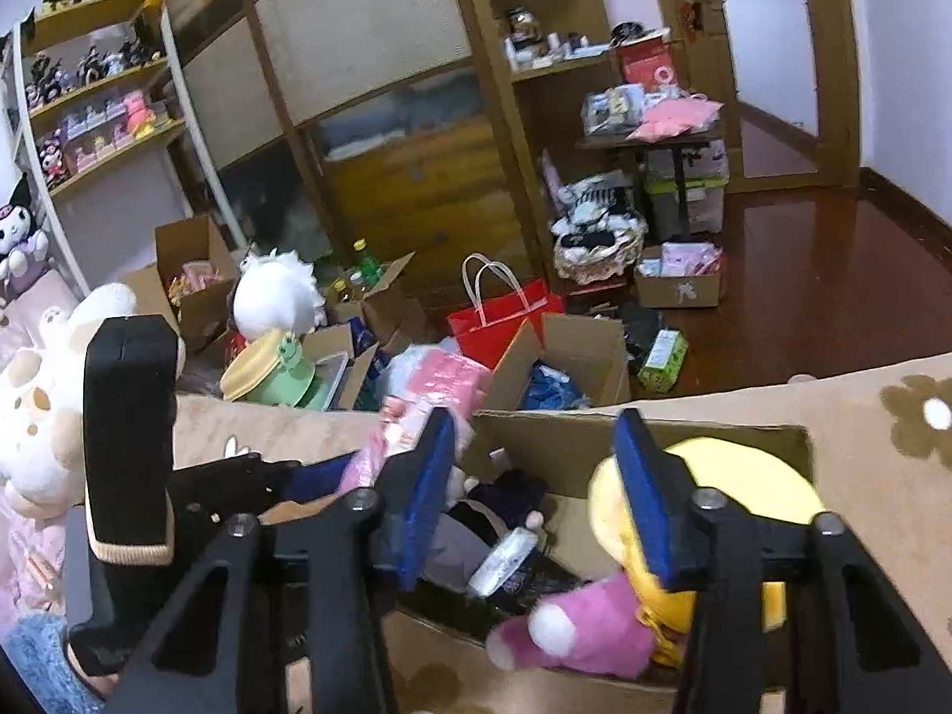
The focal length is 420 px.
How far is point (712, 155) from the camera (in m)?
1.235
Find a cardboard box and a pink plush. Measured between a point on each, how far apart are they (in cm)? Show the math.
Cardboard box: at (588, 348), depth ≈ 80.5 cm
Pink plush: at (588, 629), depth ≈ 11.1 cm
Gap in the image plane ≈ 9.1 cm
Depth gap = 80.5 − 11.1 = 69.4 cm
Total distance = √(gap in the image plane² + depth gap²) = √(9.1² + 69.4²) = 70.0 cm
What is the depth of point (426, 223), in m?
1.378
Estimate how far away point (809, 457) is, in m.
0.175
